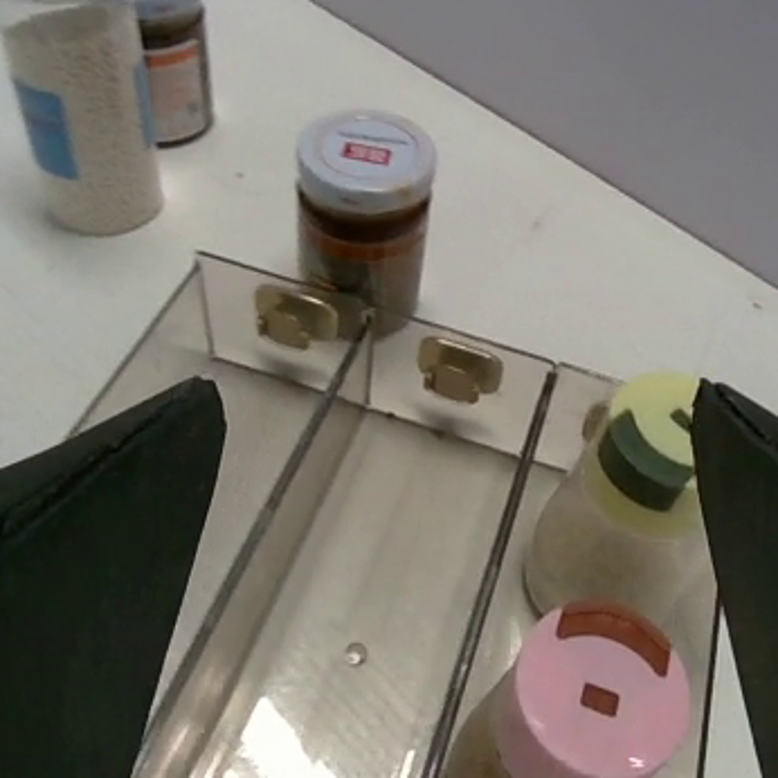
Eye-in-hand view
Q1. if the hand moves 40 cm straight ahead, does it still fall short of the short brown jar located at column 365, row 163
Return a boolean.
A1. False

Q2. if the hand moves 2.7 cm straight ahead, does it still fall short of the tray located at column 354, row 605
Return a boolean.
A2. True

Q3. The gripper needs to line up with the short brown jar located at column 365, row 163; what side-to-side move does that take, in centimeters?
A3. 5.1 cm left

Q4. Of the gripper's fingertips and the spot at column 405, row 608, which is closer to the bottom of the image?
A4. The spot at column 405, row 608

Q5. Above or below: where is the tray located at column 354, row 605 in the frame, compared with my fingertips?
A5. Below

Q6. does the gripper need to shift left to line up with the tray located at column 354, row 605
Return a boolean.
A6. True

